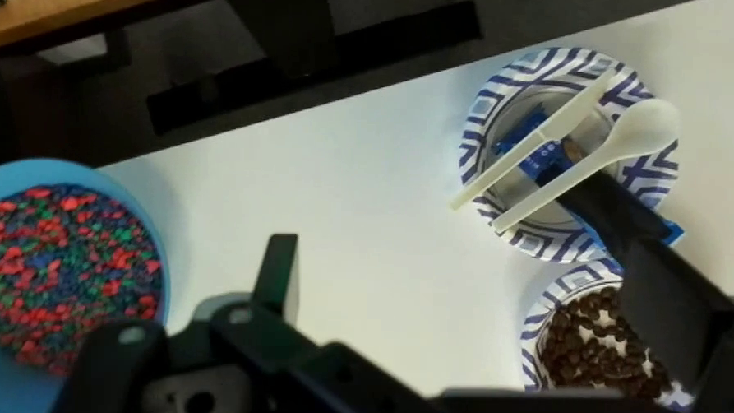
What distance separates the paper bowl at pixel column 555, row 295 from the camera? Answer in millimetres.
439 mm
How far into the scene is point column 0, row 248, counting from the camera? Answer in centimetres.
41.1 cm
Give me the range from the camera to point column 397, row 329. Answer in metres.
0.463 m
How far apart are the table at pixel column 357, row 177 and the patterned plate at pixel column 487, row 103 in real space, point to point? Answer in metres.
0.110 m
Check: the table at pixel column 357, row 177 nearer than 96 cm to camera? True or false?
true
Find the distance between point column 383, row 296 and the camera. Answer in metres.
0.463 m
